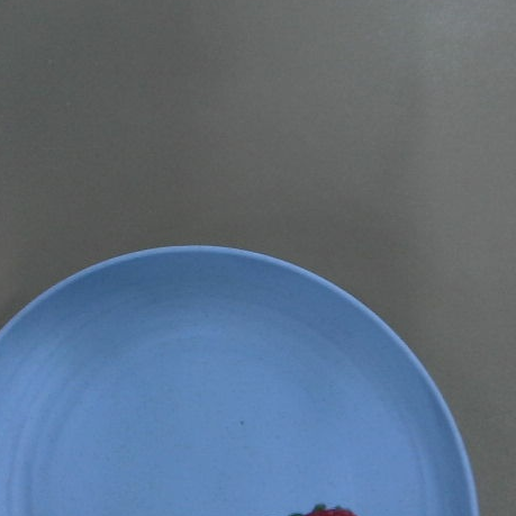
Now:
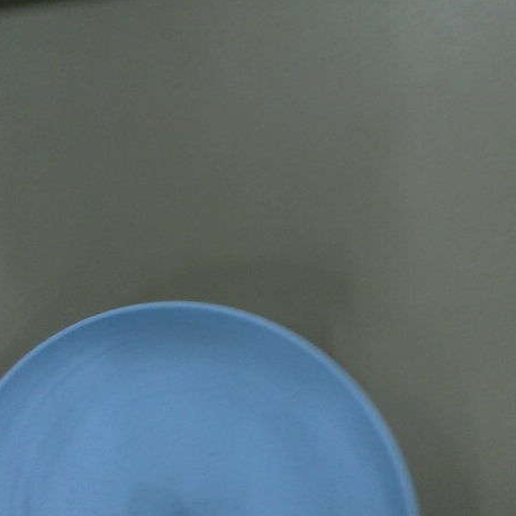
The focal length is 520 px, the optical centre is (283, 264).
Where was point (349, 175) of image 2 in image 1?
[395, 134]
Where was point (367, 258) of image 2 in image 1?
[409, 222]
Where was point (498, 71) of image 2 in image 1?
out of view
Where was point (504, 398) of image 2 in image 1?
out of view
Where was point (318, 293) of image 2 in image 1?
[355, 257]
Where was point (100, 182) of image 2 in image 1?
[128, 124]
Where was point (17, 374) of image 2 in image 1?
[24, 320]
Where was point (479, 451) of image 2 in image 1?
out of view
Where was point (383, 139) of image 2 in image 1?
[435, 98]
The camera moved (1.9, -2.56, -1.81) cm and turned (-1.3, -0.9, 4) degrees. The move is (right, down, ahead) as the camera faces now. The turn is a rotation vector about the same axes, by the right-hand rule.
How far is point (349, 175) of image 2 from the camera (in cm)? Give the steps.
Match in image 1: (395, 134)
Lens distortion: small
Corrected for the turn = (395, 134) rotated by (1.3, 0.9, -4) degrees = (394, 113)
Disparity in y = 113 - 175 = -62 px
Pixels from centre = 113 - 264 = -151 px
Depth = (focal length × move down - pixels from centre × move ahead) / disparity = (520 × (-2.56) - (-151) × (-1.81)) / (-62) = (-1331.2 - 273.31) / (-62) = -1604.51 / (-62) = 25.9 cm
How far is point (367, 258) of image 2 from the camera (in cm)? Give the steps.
Match in image 1: (409, 222)
Lens distortion: small
Corrected for the turn = (409, 222) rotated by (1.3, 0.9, -4) degrees = (414, 201)
Disparity in y = 201 - 258 = -57 px
Pixels from centre = 201 - 264 = -63 px
Depth = (focal length × move down - pixels from centre × move ahead) / disparity = (520 × (-2.56) - (-63) × (-1.81)) / (-57) = (-1331.2 - 114.03) / (-57) = -1445.23 / (-57) = 25.4 cm
